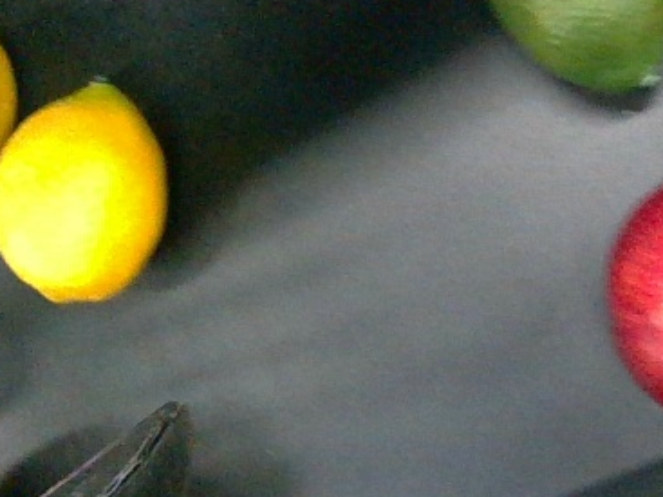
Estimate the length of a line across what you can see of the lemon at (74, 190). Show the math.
Actual size ~ 7.7 cm
Edges: (30, 116), (129, 282)
Apparent size = sqrt((129 - 30)**2 + (282 - 116)**2) = 193 px
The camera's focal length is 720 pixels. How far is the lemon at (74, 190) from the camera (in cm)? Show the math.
Depth = focal length * actual size / apparent size = 720 * 7.7 / 193 = 28.7 cm
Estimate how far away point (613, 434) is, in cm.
26.2
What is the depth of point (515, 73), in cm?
26.8
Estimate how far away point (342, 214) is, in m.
0.298
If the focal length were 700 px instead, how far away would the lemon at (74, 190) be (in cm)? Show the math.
Depth = focal length * actual size / apparent size = 700 * 7.7 / 193 = 27.9 cm
